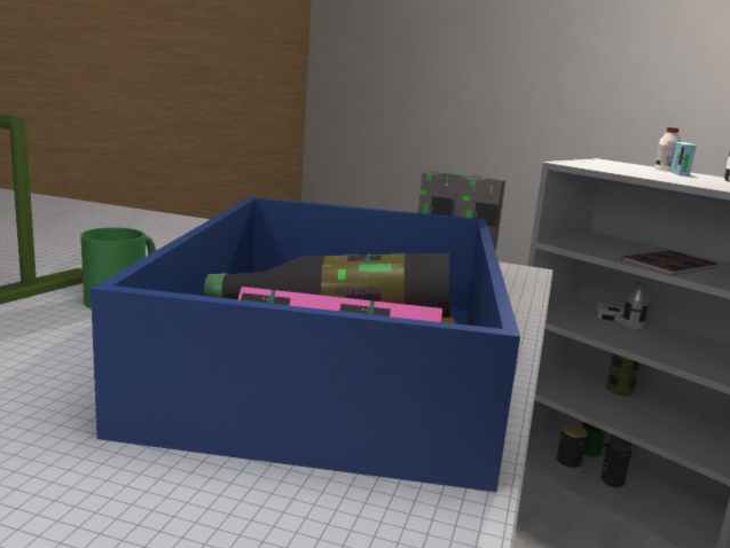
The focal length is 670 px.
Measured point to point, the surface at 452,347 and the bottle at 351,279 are 17 centimeters apart.
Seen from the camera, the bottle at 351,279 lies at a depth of 60 centimeters.
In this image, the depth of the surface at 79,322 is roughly 72 centimeters.
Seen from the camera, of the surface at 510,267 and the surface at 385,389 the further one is the surface at 510,267.
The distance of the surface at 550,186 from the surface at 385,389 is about 150 centimeters.
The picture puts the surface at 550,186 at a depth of 184 centimeters.
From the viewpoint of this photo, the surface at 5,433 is 50 centimeters away.
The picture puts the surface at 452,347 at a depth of 45 centimeters.
